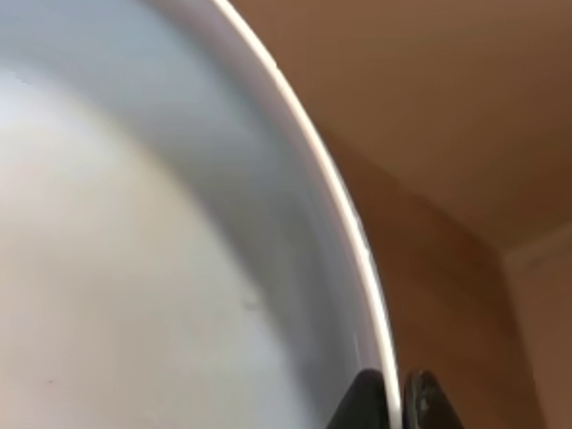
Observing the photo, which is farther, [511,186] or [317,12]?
[511,186]

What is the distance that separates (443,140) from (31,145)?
0.614m

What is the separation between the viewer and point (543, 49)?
0.593 meters

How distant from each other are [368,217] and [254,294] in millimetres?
543

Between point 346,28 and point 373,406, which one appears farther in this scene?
point 346,28

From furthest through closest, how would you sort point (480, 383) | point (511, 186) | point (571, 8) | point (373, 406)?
point (511, 186)
point (480, 383)
point (571, 8)
point (373, 406)

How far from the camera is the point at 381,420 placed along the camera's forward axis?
0.255ft

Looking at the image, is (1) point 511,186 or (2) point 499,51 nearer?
(2) point 499,51

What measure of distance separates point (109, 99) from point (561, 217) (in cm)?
78.0

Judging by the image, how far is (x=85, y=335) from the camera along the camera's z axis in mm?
130

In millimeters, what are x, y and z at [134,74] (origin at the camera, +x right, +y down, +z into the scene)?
(-28, -27, 123)

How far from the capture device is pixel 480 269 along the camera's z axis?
0.799m

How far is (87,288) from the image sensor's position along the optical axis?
0.130m

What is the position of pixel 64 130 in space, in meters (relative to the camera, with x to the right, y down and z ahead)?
(-0.042, -0.017, 0.130)

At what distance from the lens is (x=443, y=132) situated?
0.689m

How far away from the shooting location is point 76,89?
0.128m

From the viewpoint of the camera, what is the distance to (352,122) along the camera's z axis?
2.212 ft

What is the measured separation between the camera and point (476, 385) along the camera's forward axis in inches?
25.59

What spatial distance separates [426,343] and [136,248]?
535mm

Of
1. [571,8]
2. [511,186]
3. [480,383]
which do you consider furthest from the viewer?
[511,186]

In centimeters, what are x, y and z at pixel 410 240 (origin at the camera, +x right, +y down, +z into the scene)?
(14.2, 2.9, 70.1)
